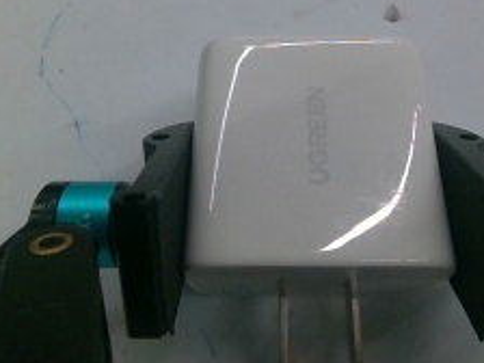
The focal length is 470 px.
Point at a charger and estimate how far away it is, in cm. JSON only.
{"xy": [316, 208], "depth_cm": 8.1}
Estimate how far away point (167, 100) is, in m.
0.124
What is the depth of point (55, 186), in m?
0.081
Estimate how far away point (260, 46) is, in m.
0.095
